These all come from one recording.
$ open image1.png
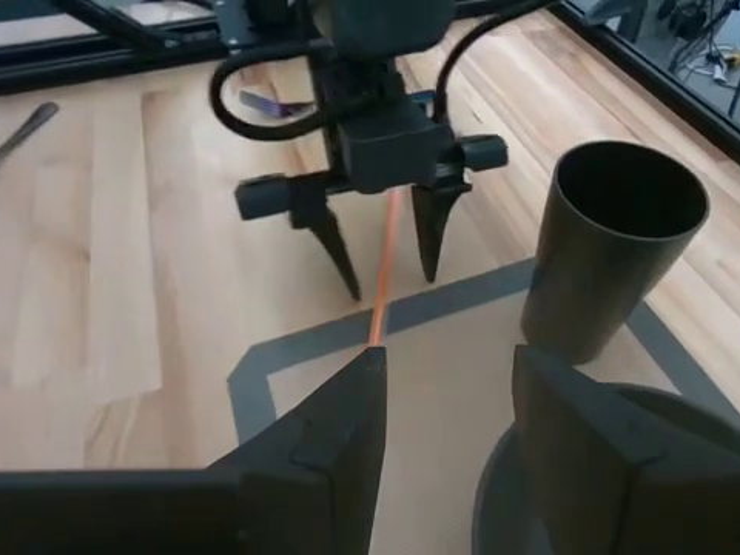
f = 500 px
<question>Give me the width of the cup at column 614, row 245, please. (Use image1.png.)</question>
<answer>6.9 cm</answer>
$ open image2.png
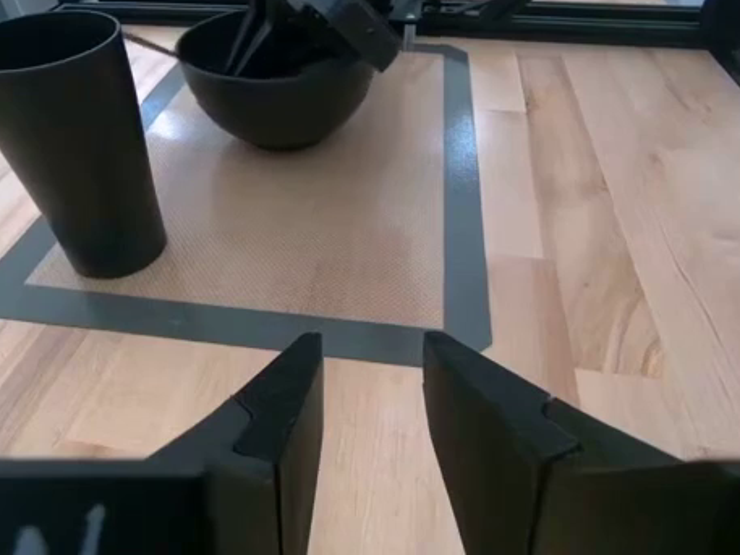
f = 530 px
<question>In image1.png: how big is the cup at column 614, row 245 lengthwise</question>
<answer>14.0 cm</answer>
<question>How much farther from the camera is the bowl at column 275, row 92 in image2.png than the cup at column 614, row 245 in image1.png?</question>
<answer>10.9 cm</answer>
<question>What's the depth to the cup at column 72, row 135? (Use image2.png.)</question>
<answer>24.5 cm</answer>
